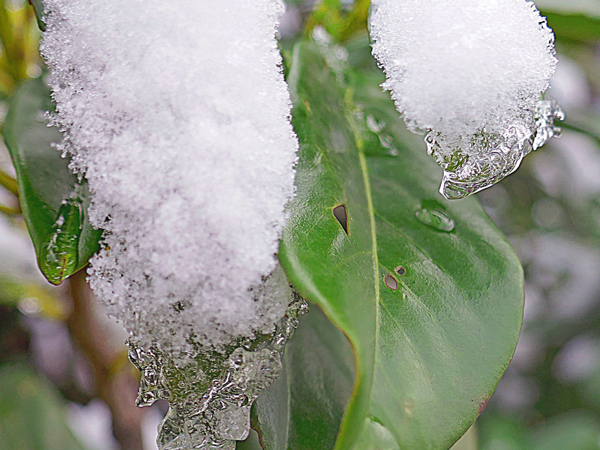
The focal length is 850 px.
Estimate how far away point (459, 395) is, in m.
0.101
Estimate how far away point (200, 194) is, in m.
0.097
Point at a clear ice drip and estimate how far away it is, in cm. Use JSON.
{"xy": [207, 414], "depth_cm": 10.7}
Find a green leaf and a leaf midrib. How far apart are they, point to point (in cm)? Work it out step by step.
Green leaf: at (394, 273), depth ≈ 10.8 cm
Leaf midrib: at (371, 221), depth ≈ 11.3 cm
Offset across the image ≈ 0.7 cm
Depth offset = 11.3 − 10.8 = 0.5 cm
Straight-line distance = √(offset across the image² + depth offset²) = √(0.7² + 0.5²) = 0.9 cm
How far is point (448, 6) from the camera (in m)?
0.111
